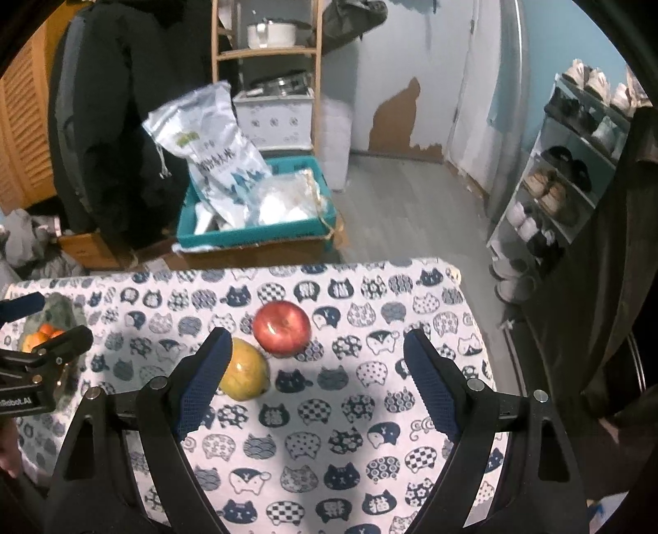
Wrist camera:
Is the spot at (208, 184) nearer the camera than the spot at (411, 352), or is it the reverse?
spot at (411, 352)
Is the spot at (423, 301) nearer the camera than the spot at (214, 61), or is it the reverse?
spot at (423, 301)
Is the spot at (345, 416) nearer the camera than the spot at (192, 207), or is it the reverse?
spot at (345, 416)
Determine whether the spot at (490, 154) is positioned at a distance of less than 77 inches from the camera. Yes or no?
Yes
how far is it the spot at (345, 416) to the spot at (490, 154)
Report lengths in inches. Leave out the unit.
64
